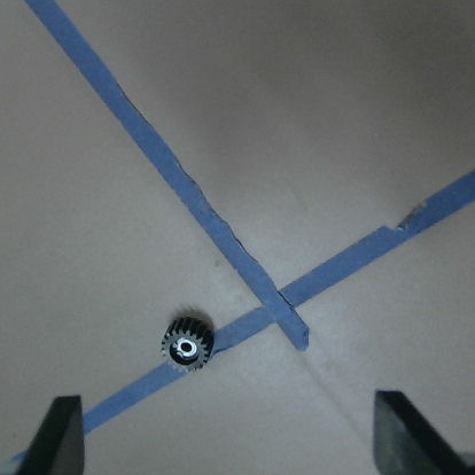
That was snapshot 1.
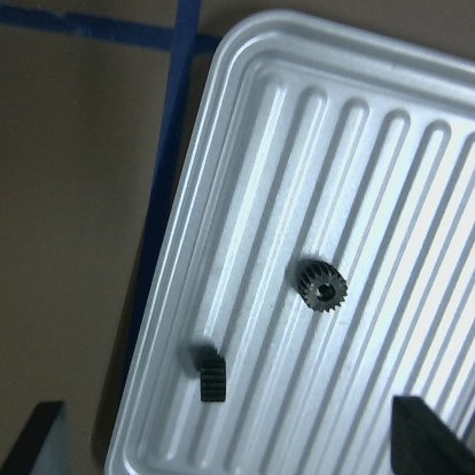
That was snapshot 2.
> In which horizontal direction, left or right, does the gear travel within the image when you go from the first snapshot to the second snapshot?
right
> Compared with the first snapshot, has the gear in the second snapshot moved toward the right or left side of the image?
right
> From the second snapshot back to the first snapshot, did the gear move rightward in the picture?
no
